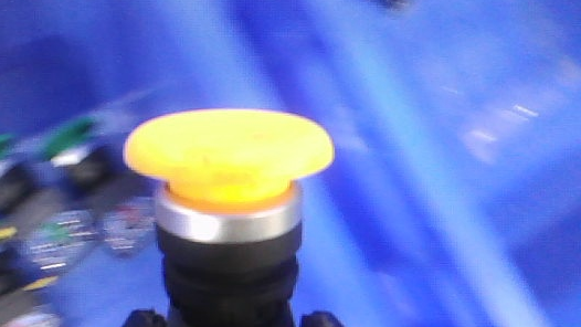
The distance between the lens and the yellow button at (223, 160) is 0.098m.
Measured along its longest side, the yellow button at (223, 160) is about 0.041m.
